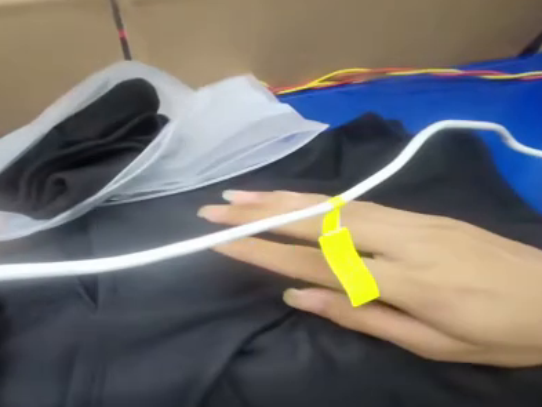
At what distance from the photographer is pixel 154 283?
20.9 cm

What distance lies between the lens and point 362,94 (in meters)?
0.427

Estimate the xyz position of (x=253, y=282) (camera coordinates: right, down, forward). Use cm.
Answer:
(-0.9, 5.2, 21.3)

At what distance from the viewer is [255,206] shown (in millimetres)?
211

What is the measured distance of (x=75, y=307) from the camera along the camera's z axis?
0.191m

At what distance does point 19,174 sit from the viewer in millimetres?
214

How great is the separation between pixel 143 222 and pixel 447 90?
0.324m

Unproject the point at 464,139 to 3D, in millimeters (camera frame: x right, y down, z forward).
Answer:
(113, -49, 300)

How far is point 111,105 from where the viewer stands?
260 mm

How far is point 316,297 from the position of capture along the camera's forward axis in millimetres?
187

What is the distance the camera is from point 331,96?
42.0 centimetres

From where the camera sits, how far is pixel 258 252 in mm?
185

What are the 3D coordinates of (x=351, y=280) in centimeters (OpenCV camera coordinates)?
(2.8, 3.8, 16.4)
